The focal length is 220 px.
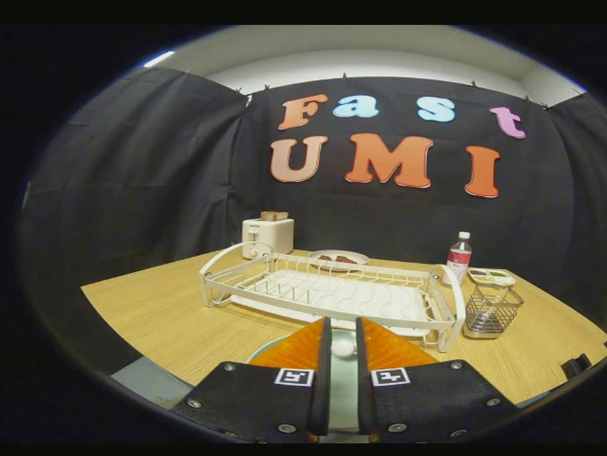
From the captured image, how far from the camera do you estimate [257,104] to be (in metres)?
1.002

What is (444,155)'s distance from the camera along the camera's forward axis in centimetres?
68.4

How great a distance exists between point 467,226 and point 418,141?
16.47 inches

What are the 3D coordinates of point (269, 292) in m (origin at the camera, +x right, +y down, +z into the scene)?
(-0.075, 0.153, 0.447)

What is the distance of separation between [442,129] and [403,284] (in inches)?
27.58

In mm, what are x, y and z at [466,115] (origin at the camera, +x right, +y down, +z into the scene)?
(632, -559, 623)

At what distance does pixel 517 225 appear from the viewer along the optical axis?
0.571 m

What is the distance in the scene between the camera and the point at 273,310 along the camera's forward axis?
352 millimetres

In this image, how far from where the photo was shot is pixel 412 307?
1.228 feet

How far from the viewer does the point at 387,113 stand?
757 mm

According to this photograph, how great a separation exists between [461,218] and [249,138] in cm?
102.8

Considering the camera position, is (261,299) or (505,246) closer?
(261,299)

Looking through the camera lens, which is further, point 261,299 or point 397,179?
point 397,179

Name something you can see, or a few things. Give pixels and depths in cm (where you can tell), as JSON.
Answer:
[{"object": "bench", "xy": [167, 316], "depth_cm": 30.2}, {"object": "spoon", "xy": [343, 349]}, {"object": "wire basket", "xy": [491, 313]}, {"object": "bottle", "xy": [459, 256], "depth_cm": 45.6}, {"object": "toaster", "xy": [267, 236], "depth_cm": 69.9}, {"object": "white dish rack", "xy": [331, 290], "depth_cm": 47.9}]

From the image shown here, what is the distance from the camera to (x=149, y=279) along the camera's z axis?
46.5cm

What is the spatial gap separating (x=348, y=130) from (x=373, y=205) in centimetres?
37.1

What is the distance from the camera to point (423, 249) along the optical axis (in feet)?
2.420

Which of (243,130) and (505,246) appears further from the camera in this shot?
(243,130)
